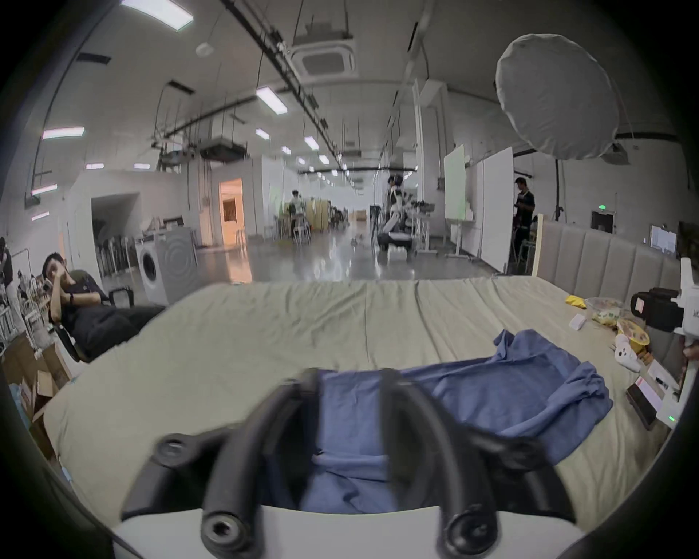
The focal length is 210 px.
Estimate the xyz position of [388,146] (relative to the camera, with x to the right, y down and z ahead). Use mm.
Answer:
(1374, -4777, 6351)

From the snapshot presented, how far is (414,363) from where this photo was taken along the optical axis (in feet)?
1.42

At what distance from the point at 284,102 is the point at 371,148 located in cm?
398.1

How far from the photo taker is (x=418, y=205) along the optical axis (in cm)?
386.0

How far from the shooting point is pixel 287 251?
4750 millimetres

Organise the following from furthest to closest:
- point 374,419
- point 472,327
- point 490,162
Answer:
1. point 490,162
2. point 472,327
3. point 374,419

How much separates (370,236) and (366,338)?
5.50 m

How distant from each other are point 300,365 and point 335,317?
23.4cm

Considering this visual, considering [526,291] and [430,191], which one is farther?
[430,191]

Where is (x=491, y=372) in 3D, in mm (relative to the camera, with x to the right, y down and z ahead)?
(319, 208, 366)

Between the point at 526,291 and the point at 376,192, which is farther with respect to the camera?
the point at 376,192

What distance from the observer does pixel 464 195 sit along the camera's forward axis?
3201 mm

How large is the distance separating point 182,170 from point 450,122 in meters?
8.80

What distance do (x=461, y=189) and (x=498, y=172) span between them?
3.545ft

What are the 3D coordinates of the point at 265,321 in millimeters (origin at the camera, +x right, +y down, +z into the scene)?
(-274, 135, 632)

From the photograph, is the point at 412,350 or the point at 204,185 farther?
the point at 204,185

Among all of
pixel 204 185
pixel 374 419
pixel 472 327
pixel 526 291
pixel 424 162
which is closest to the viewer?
pixel 374 419

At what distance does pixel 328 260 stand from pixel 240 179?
16.849ft

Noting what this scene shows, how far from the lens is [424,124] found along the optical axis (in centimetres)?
461.2

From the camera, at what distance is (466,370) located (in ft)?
1.25

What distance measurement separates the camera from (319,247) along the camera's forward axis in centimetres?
488.8

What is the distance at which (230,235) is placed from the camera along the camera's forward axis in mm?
6512

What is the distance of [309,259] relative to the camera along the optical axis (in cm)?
394.7
